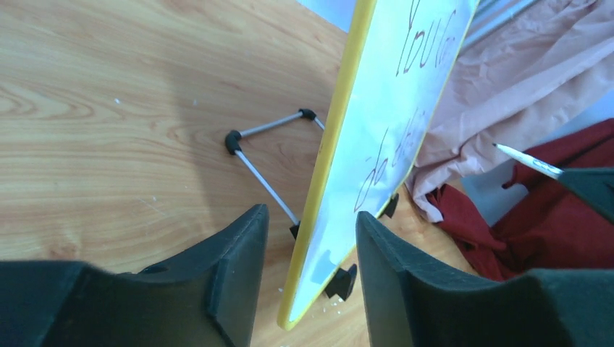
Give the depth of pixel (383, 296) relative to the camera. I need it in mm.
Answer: about 96 mm
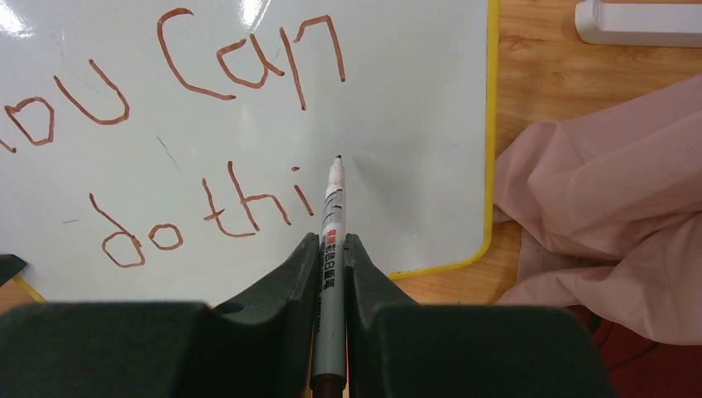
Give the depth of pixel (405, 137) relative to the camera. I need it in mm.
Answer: about 206 mm
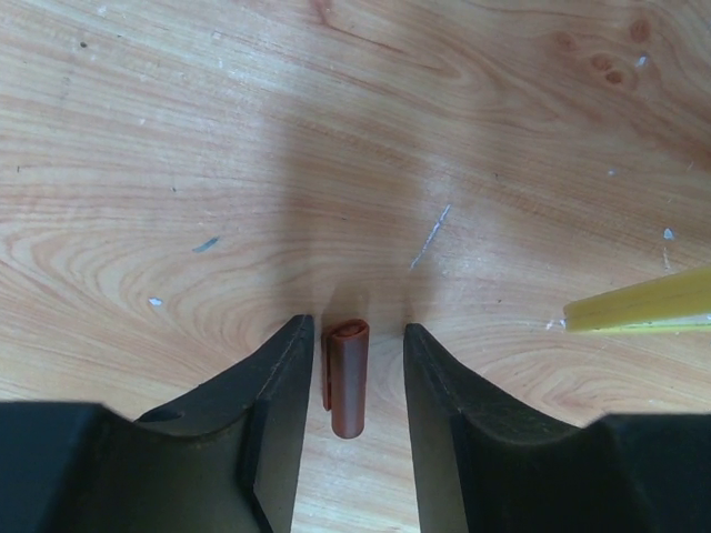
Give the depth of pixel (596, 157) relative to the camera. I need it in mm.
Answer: about 130 mm
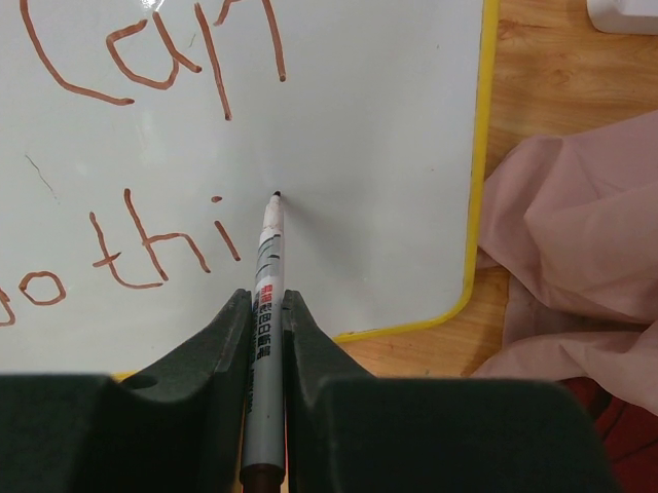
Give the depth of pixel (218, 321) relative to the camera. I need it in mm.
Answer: about 112 mm
